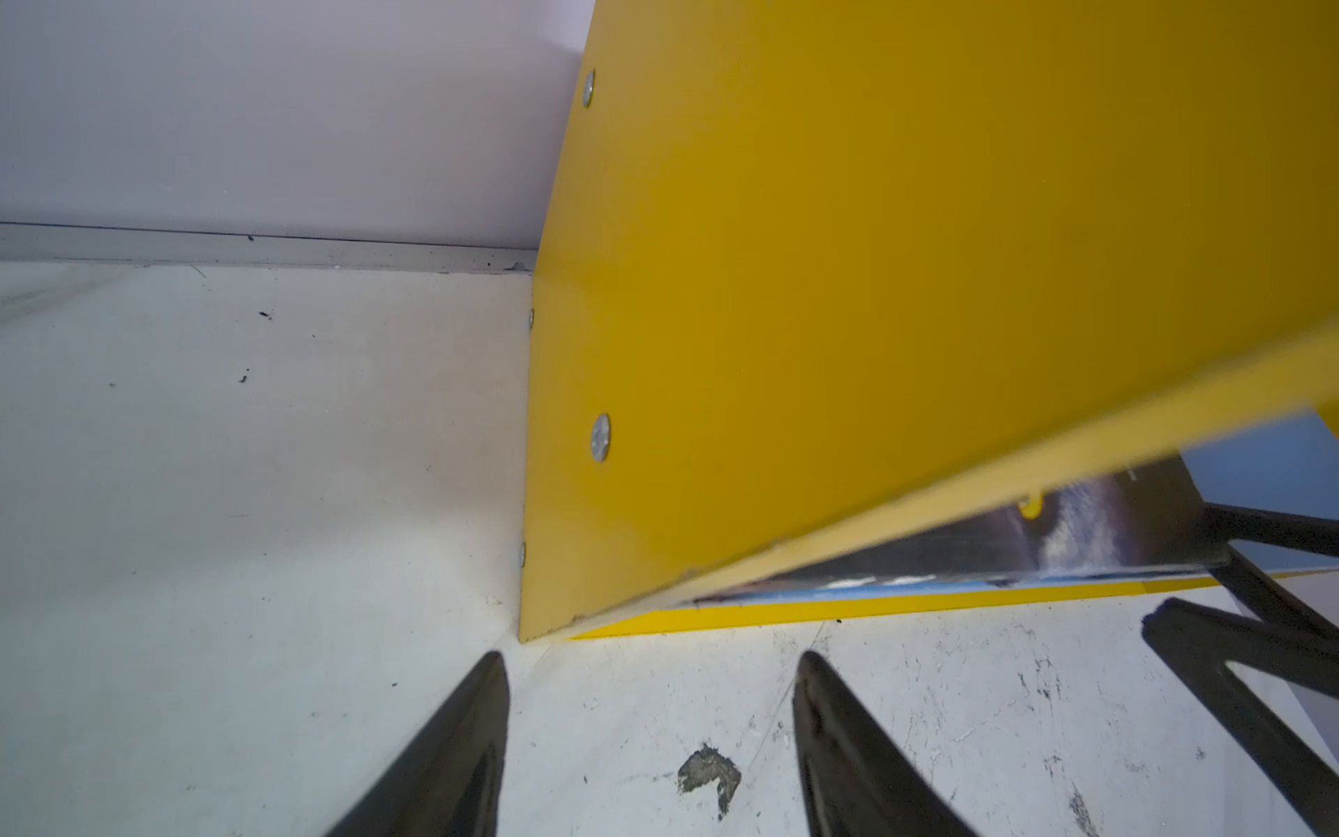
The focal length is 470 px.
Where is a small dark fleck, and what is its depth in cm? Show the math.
Location: (710, 771)
Edge pixels: (686, 761), (734, 796)
Span in pixels = sqrt((734 - 686)^2 + (796 - 761)^2) = 59 px
Actual span ≈ 2.8 cm
Depth = focal length * actual span / span in pixels = 470 * 2.8 / 59 = 22.3 cm
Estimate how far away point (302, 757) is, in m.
0.172
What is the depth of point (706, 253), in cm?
7.4
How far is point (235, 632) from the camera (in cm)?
17.9
